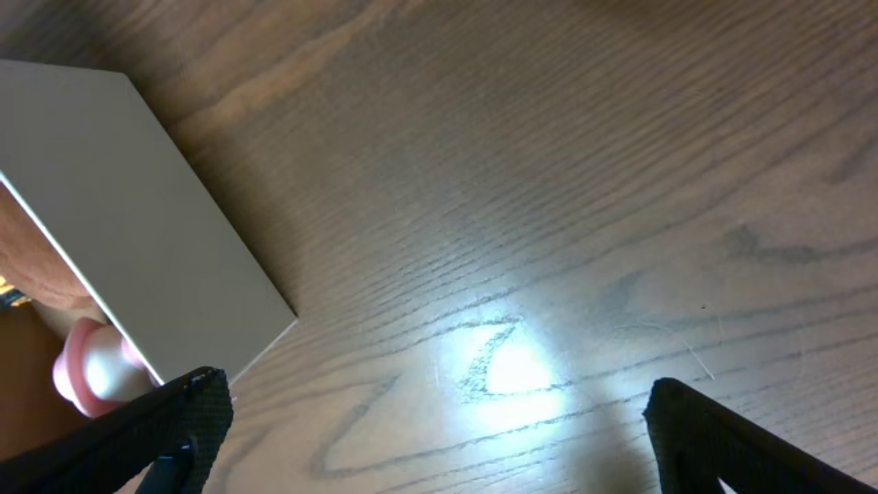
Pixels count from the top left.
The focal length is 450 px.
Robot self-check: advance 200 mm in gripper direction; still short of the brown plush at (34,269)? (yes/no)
no

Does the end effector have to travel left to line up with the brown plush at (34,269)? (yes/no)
yes

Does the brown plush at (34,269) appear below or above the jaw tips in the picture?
above

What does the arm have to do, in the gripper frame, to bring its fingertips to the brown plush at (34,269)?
203 mm to the left, 32 mm down, 124 mm forward

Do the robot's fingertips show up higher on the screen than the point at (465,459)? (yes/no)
yes

